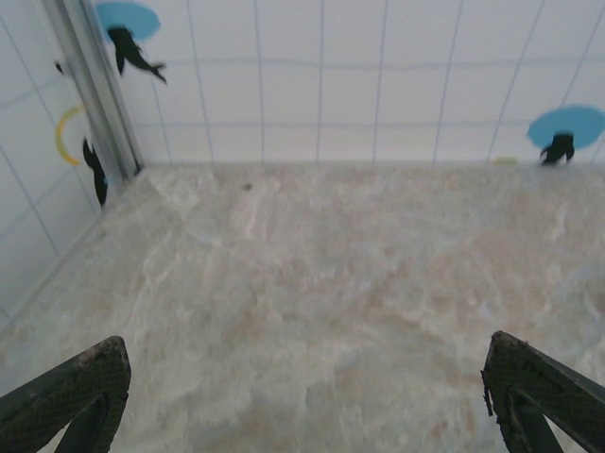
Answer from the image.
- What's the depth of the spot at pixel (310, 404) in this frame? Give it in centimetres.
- It's 22.6cm away.
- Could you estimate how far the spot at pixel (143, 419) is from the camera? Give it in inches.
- The spot at pixel (143, 419) sits about 8.8in away.
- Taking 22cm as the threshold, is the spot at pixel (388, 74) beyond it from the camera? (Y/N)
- Y
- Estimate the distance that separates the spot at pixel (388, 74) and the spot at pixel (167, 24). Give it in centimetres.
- I'd say 25.8cm.
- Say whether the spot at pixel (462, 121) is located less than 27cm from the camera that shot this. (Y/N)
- N
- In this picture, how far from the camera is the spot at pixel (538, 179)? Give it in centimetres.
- Looks like 41.4cm.
